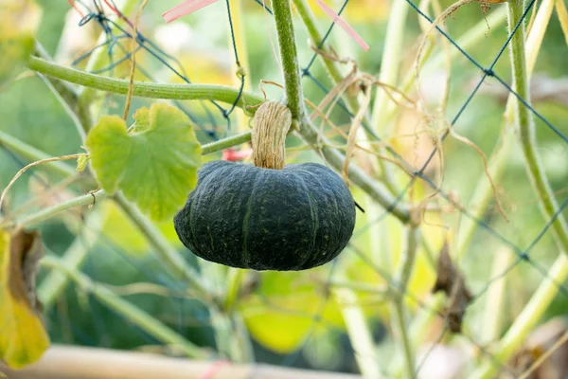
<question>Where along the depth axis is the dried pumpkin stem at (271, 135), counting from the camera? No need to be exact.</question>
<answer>85 centimeters</answer>
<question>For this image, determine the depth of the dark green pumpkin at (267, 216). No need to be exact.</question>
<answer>81 centimeters</answer>
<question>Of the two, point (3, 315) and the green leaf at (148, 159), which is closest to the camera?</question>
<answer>The green leaf at (148, 159)</answer>
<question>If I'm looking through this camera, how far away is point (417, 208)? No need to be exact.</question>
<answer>117 centimeters</answer>
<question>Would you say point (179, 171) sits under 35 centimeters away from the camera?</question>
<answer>No</answer>
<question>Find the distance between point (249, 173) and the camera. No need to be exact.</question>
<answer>84 centimeters</answer>
